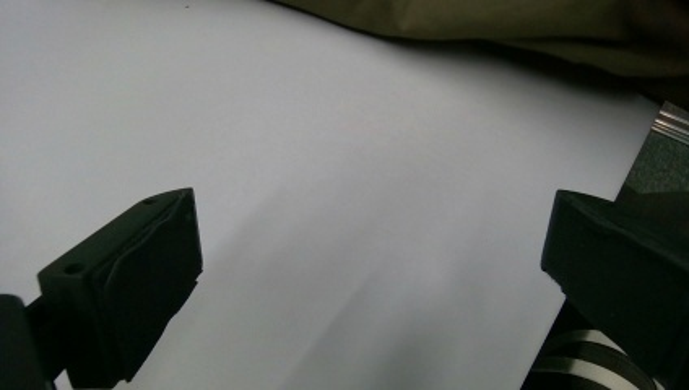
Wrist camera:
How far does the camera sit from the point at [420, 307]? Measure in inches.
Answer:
5.8 inches
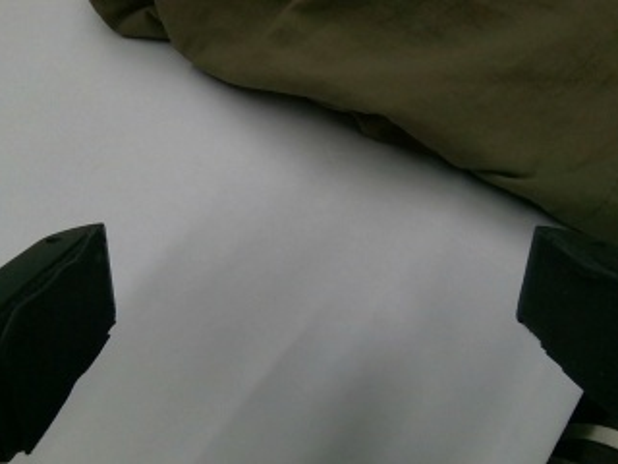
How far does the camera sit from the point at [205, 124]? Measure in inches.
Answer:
7.8 inches
